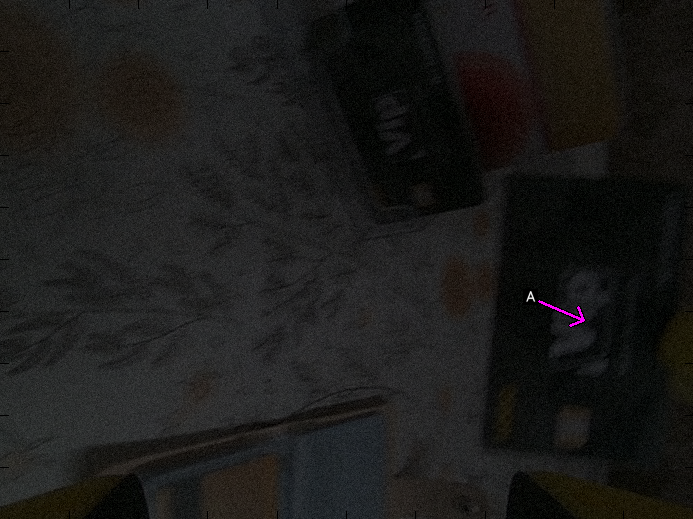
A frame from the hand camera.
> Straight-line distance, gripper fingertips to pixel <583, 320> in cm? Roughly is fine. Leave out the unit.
11
